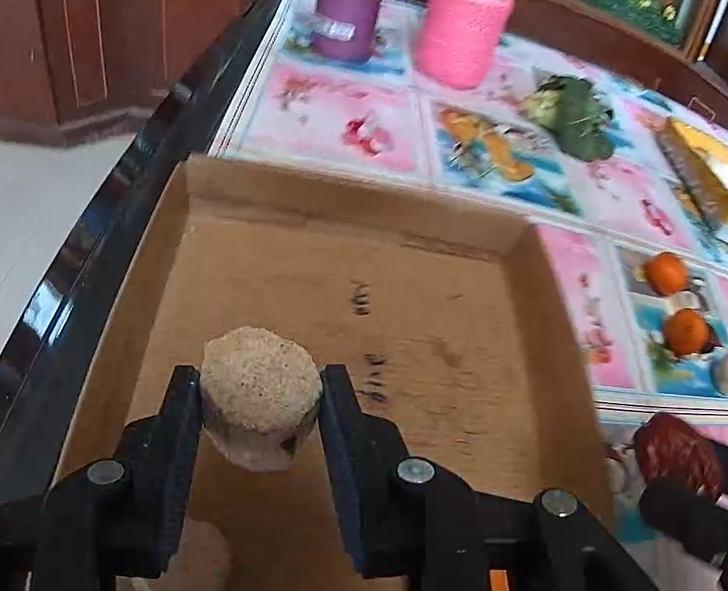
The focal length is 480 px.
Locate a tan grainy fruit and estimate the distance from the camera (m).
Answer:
[261, 396], 0.107 m

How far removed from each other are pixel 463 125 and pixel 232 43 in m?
0.232

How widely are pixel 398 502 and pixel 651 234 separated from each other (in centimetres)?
39.9

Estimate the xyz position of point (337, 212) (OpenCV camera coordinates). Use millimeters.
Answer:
(-14, -46, 264)

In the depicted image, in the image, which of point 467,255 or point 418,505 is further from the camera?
point 467,255

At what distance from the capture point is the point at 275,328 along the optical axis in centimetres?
22.5

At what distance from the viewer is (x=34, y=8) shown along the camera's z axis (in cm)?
90.3

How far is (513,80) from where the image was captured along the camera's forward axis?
49.7 cm

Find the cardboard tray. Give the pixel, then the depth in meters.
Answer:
[342, 204], 0.261 meters

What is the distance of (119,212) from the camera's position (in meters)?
0.250

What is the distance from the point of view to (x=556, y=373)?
0.753ft

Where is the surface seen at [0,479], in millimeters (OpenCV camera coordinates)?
(-144, 82, 147)

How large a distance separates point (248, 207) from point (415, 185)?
4.95 inches

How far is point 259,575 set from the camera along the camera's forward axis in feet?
0.510

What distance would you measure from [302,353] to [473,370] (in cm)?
14.2

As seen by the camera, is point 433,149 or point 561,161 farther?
point 561,161

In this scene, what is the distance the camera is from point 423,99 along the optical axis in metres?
0.413

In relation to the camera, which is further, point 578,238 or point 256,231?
point 578,238

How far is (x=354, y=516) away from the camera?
7.8 centimetres
